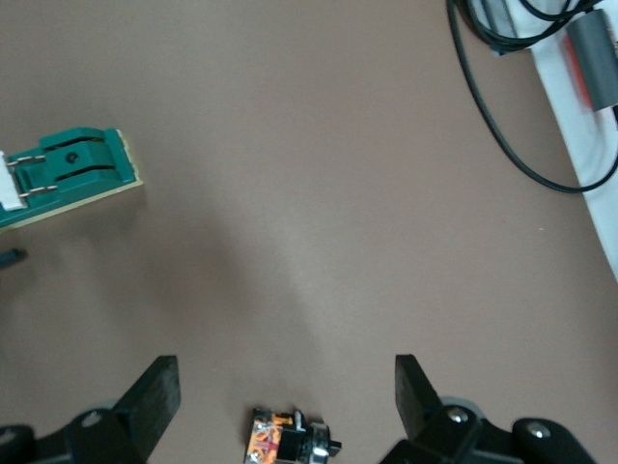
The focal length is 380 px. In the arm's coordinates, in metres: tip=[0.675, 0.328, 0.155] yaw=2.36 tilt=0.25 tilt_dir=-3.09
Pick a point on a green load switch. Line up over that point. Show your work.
Green load switch: pixel (78, 166)
Spot straight below the gripper: (266, 314)
Gap right in the image ≈ -0.134 m
Gap up in the image ≈ 0.115 m
Image right, in the arm's axes = (cos(yaw), sin(yaw)) = (cos(2.36), sin(2.36)) = (-0.710, 0.704)
Image up, in the arm's axes = (-sin(yaw), cos(yaw)) = (-0.704, -0.710)
Move = gap right × image right + gap up × image up = -0.134 × (-0.710, 0.704) + 0.115 × (-0.704, -0.710) = (0.014, -0.176) m
Target = tip + move = (0.675, 0.328) + (0.014, -0.176) = (0.689, 0.152) m
Length of the move = √(0.014² + (-0.176)²) = 0.177 m
Lined up before the move (within 0.02 m)? 0.177 ≥ 0.02, so no
